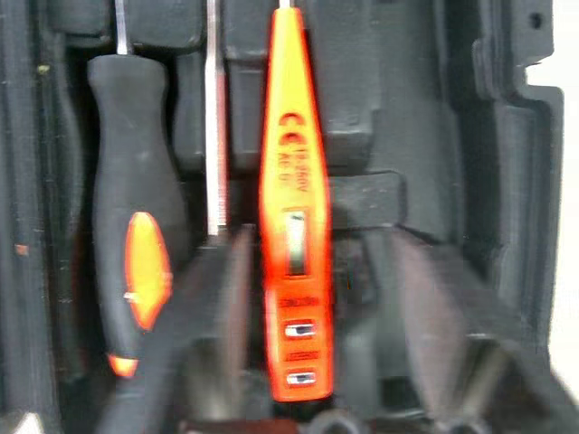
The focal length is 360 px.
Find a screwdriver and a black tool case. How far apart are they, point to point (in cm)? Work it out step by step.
Screwdriver: pixel (294, 193), depth ~ 9.2 cm
Black tool case: pixel (443, 144), depth ~ 11.6 cm
Gap across the image ~ 5.2 cm
Depth gap = 11.6 - 9.2 = 2.4 cm
Distance = sqrt(gap across the image**2 + depth gap**2) = sqrt(5.2**2 + 2.4**2) = 5.7 cm
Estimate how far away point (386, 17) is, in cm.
11.0
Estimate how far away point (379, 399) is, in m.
0.105
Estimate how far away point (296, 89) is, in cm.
9.2
